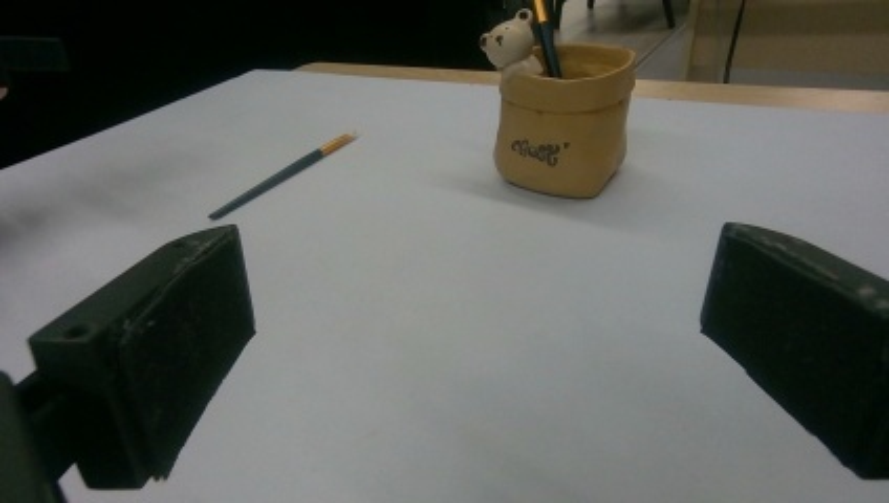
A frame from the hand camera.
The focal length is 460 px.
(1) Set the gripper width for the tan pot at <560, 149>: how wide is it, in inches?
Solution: About 3.0 inches, judging by the image.
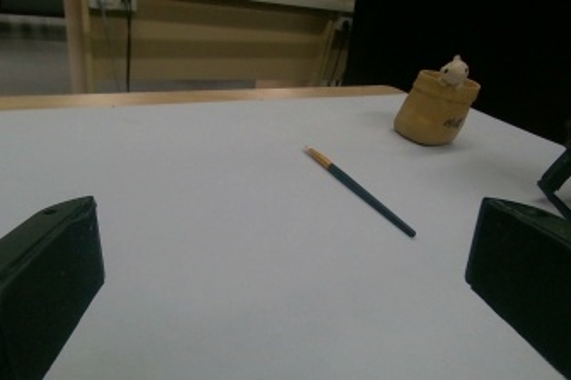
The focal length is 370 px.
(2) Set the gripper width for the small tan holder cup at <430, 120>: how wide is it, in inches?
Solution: About 2.9 inches, judging by the image.
